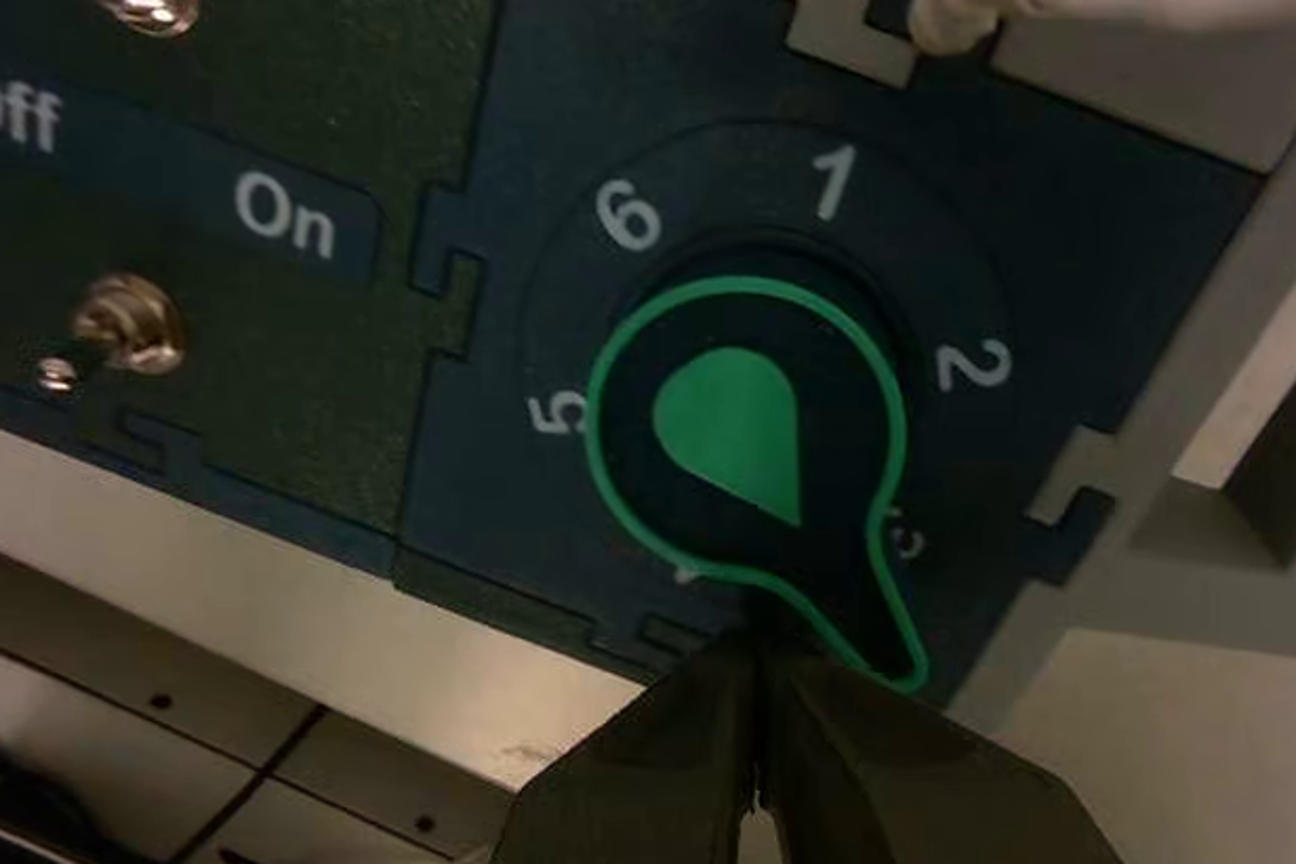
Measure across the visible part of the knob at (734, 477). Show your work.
True size ≈ 4.0 cm
Endpoints: (598, 489), (904, 463)
Size in the image = sqrt((904 - 598)^2 + (489 - 463)^2) = 307 px
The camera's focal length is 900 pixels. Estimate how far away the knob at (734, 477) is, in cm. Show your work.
Depth = focal length * true size / size in the image = 900 * 4.0 / 307 = 11.7 cm
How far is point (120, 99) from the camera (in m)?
0.13
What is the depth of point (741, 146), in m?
0.12
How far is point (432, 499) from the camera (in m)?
0.15
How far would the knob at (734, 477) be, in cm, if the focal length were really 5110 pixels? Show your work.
Depth = focal length * true size / size in the image = 5110 * 4.0 / 307 = 66.6 cm
